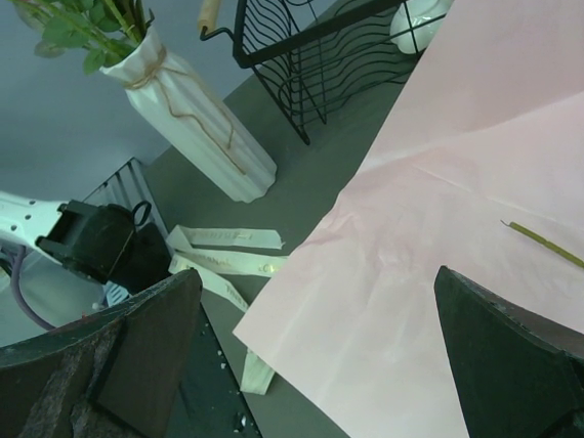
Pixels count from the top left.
Is the horizontal gap from the vase at [165, 89] to the left edge bigger than half the image width?
No.
Which side edge of the image is the vase at [165, 89] not close to, right or left?
Right.
